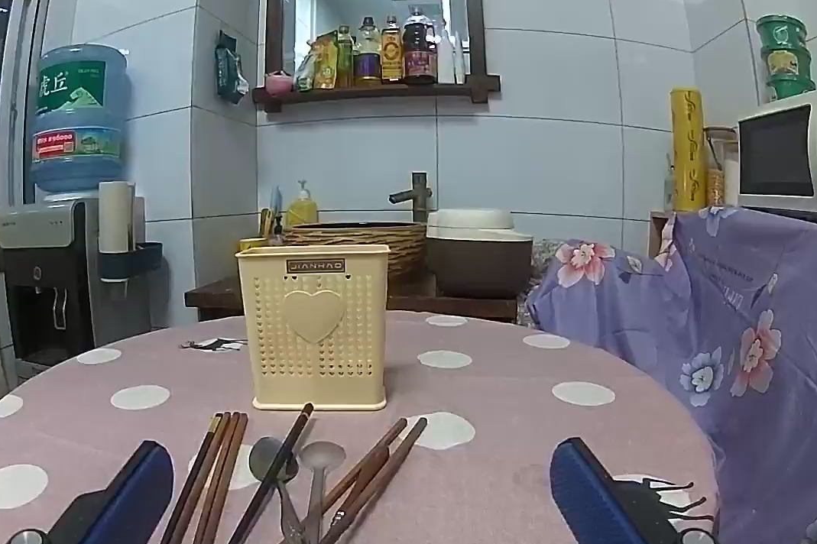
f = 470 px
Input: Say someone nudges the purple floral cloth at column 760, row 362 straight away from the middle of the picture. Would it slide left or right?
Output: right
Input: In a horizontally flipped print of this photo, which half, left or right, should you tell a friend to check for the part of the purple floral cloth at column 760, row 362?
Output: left
